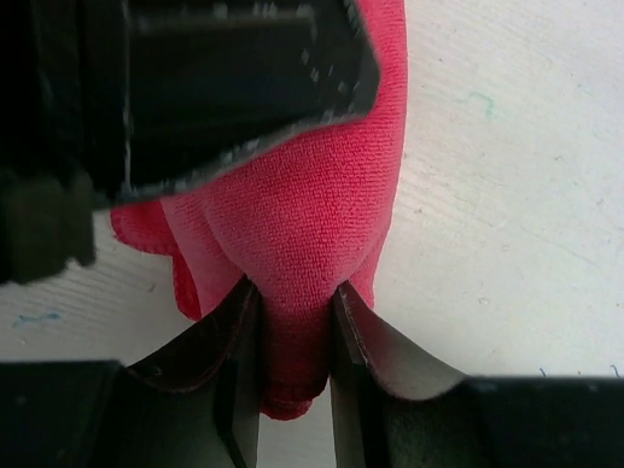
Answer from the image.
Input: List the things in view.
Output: Pinkish-red cloth, black gripper fingers, blurry black object, pale surface
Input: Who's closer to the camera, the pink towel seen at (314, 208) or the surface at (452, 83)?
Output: the pink towel seen at (314, 208)
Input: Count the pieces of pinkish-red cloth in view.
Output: One
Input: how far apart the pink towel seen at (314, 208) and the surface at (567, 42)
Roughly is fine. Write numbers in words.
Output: seventeen centimetres
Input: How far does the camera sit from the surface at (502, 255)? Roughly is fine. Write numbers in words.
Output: twenty-one centimetres
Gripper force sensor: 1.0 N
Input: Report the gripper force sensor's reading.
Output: The gripper force sensor reads 1.0 N.
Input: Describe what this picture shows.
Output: A gripper's two dark fingers pinch a bunched pinkish-red cloth over a pale, lightly marked surface, with a blurry black object close to the camera at the upper left.
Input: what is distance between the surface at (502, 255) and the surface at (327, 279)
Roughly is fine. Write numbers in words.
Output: twelve centimetres
